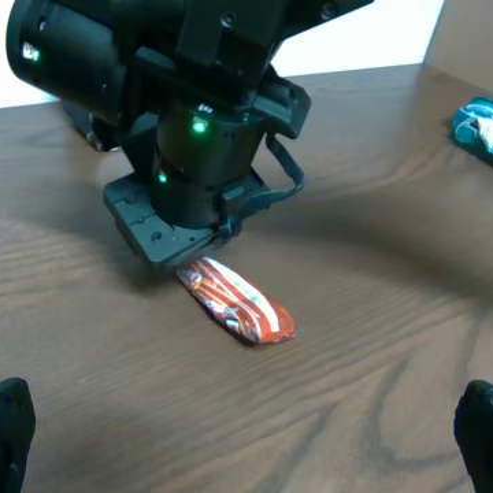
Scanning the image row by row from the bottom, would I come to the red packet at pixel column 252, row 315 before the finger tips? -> nope
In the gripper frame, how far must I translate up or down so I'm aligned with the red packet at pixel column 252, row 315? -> 11.4 centimeters down
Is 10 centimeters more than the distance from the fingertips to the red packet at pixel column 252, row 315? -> nope
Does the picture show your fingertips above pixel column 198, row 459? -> yep
